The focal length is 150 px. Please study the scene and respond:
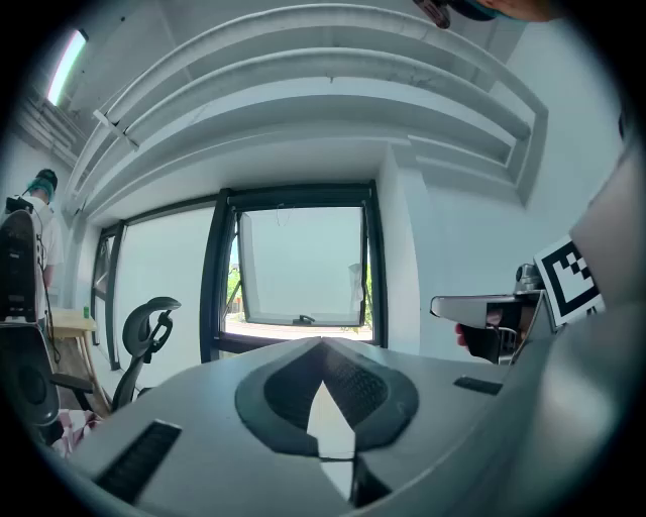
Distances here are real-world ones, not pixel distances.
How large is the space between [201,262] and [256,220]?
0.464 m

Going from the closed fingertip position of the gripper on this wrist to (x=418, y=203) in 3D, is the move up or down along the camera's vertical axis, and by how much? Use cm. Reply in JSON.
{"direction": "up", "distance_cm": 24.6}

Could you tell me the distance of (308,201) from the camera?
0.801 meters

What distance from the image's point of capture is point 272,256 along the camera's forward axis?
3.103 ft

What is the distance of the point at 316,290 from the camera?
959 mm

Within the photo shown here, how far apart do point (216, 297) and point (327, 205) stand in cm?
78.7

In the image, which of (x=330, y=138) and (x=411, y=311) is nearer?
(x=411, y=311)

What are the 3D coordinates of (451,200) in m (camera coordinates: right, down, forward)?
(0.540, -0.243, 0.509)

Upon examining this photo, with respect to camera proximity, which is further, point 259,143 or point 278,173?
point 278,173

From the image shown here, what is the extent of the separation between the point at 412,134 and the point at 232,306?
142.9 cm

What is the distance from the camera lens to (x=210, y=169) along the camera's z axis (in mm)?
635

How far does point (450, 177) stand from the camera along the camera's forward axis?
53.7cm

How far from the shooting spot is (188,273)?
0.840 m

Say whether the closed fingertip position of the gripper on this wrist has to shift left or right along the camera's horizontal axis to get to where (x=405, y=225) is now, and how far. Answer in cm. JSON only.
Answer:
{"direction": "right", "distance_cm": 27.9}

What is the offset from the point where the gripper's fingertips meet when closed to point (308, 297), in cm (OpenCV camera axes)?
(-10.7, 20.3, 85.6)

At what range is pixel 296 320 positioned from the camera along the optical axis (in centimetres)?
96.8

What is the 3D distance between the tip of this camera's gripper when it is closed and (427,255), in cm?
45.9

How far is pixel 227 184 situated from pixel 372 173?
84.4cm

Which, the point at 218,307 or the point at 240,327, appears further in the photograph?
the point at 240,327

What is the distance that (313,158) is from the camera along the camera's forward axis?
64.6 centimetres

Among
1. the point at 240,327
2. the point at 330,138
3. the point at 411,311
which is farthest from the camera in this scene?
the point at 240,327

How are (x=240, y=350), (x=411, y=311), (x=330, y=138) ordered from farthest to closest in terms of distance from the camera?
(x=240, y=350), (x=330, y=138), (x=411, y=311)

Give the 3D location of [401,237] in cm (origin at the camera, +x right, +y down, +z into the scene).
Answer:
(28.7, -7.5, 52.6)

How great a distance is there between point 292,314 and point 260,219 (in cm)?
66.0

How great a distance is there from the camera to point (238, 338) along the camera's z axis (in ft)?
2.205

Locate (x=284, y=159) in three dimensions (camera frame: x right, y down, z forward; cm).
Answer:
(-18.9, -47.4, 64.3)

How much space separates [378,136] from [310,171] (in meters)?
0.370
